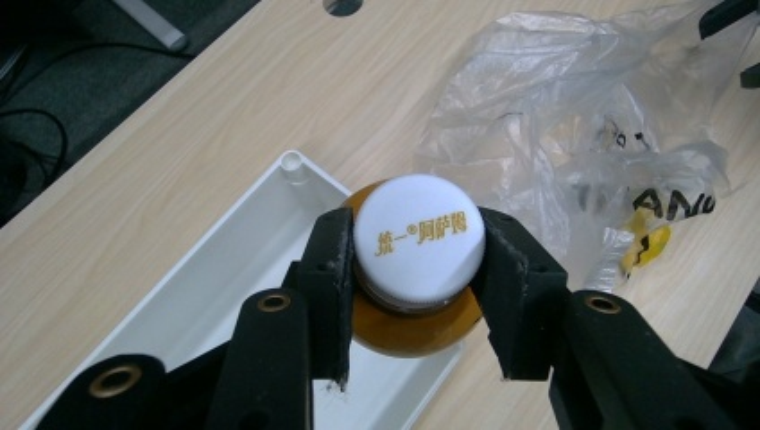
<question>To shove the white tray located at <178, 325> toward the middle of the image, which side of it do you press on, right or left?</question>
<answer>left</answer>
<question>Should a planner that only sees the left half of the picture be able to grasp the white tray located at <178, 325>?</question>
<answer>yes</answer>
